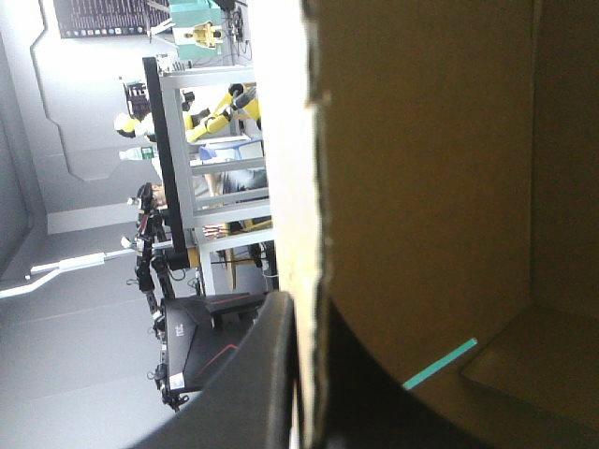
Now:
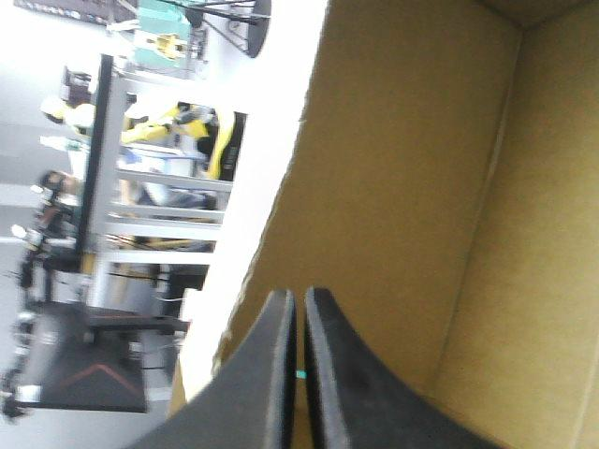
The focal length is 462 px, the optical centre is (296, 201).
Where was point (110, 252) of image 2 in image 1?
[209, 242]
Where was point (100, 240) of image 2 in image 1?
[196, 234]
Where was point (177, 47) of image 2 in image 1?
[214, 34]
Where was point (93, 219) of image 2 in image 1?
[182, 216]
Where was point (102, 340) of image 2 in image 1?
[224, 322]
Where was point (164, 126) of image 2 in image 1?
[222, 115]
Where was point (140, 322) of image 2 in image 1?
[253, 299]
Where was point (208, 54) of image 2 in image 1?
[247, 33]
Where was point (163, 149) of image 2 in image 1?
[230, 138]
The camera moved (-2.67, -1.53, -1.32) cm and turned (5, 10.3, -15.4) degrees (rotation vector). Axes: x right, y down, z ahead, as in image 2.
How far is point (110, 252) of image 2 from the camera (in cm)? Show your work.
In image 1: (209, 242)
Lens distortion: small
With the camera's turn undone = (209, 242) rotated by (-5, -10.3, 15.4) degrees = (105, 248)
Disparity in x = 105 - 110 = -5 px, too small to triangulate
Estimated depth ≈ 210.7 cm
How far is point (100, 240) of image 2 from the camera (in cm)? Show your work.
In image 1: (196, 234)
Lens distortion: small
With the camera's turn undone = (196, 234) rotated by (-5, -10.3, 15.4) degrees = (93, 236)
Disparity in x = 93 - 100 = -7 px, too small to triangulate
Estimated depth ≈ 209.9 cm
